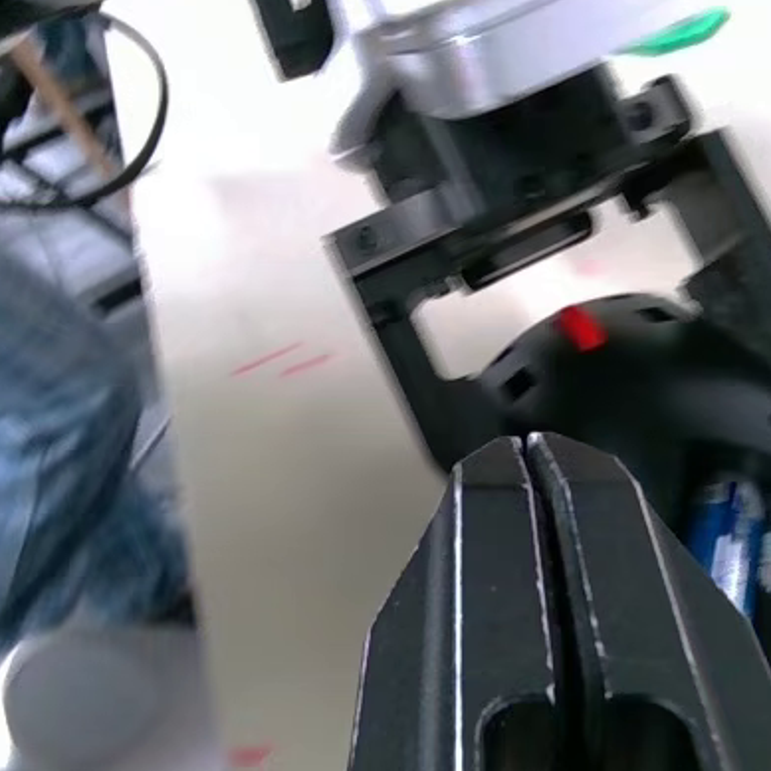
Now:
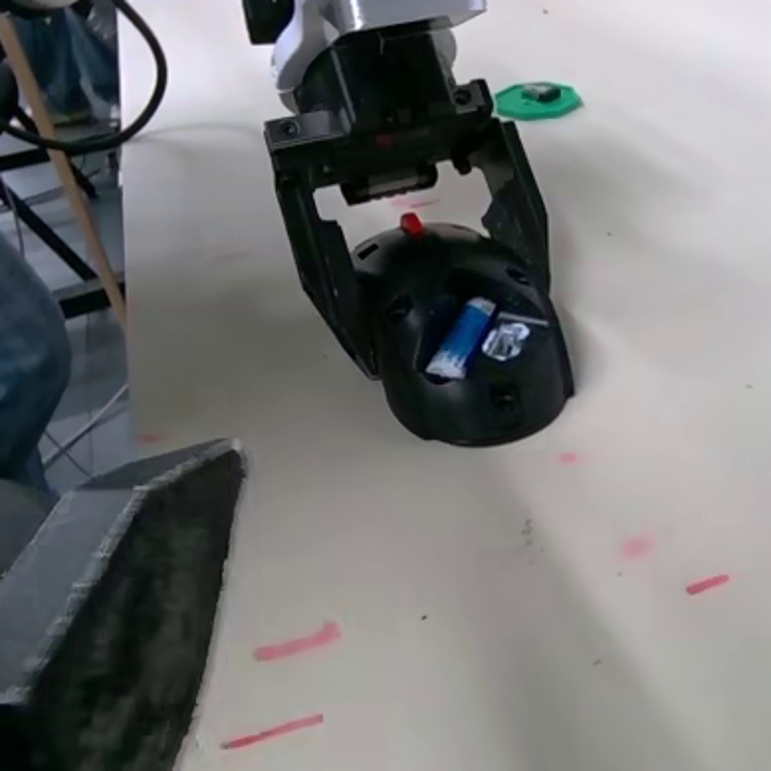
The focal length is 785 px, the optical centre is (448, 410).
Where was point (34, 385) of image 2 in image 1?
[107, 423]
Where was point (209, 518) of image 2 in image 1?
on the gripper
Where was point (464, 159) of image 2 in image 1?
[645, 199]
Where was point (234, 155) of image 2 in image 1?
[278, 182]
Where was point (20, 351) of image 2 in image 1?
[81, 394]
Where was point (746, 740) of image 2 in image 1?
out of view
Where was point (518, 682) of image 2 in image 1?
out of view
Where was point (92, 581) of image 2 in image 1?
on the gripper
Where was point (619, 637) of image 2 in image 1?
out of view
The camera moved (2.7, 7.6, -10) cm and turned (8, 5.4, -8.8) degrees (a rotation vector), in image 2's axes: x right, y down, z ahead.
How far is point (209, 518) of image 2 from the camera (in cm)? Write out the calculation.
Same point in image 1: it moves with the camera, so can't triangulate
Depth ≈ 8.6 cm
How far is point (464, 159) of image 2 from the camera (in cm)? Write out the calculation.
Same point in image 1: (645, 199)
Lens distortion: small
With the camera's turn undone = (645, 199) rotated by (-8, -5.4, 8.8) degrees = (585, 341)
Shift in y = 341 - 159 = 182 px
Pixels from centre = 341 - 410 = -69 px
Depth = (focal length * move down - pixels from centre * move ahead) / shift = (785 * 7.6 - (-69) * (-10)) / 182 = (5966 - 690) / 182 = 5276 / 182 = 29.0 cm
